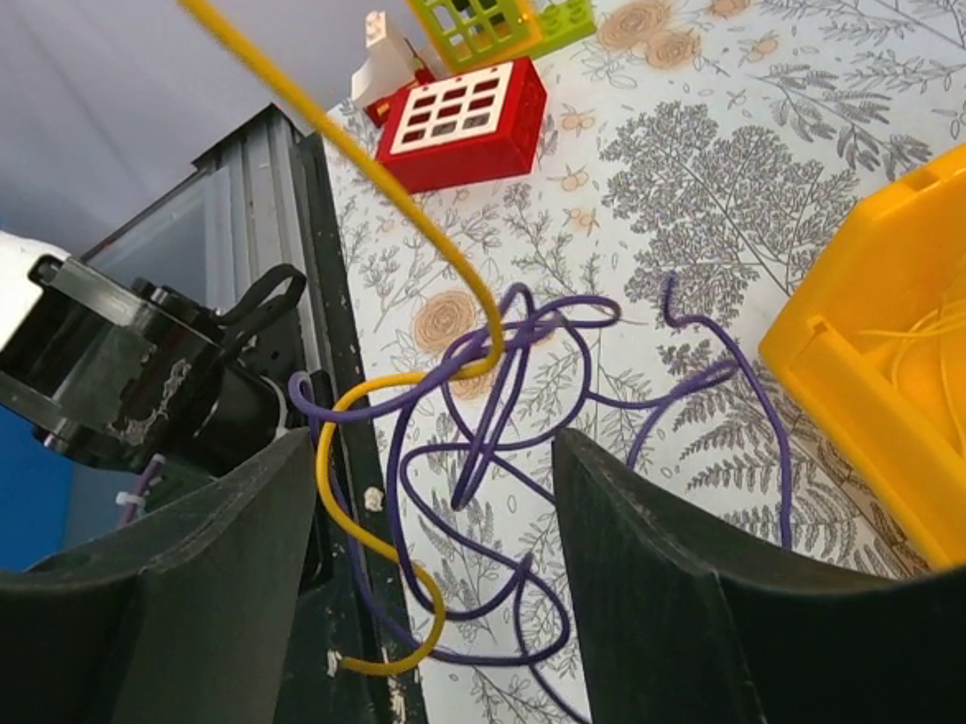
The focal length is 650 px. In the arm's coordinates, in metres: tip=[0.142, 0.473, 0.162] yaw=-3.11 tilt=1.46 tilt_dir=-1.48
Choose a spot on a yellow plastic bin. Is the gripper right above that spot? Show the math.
Yellow plastic bin: pixel (884, 272)
Where the gripper would land: (609, 581)
Offset right in the picture ≈ 0.115 m
Offset up in the picture ≈ 0.069 m
Picture right, in the arm's axes = (cos(yaw), sin(yaw)) = (cos(-3.11), sin(-3.11)) = (-1.000, -0.032)
Picture up, in the arm's axes = (-sin(yaw), cos(yaw)) = (0.032, -1.000)
Move = offset right · picture right + offset up · picture up = 0.115 · (-1.000, -0.032) + 0.069 · (0.032, -1.000) = (-0.113, -0.073) m
New position = tip + move = (0.142, 0.473) + (-0.113, -0.073) = (0.029, 0.400) m
Length of the move = √((-0.113)² + (-0.073)²) = 0.135 m
Lined up (within 0.02 m)? 0.135 ≥ 0.02, so no
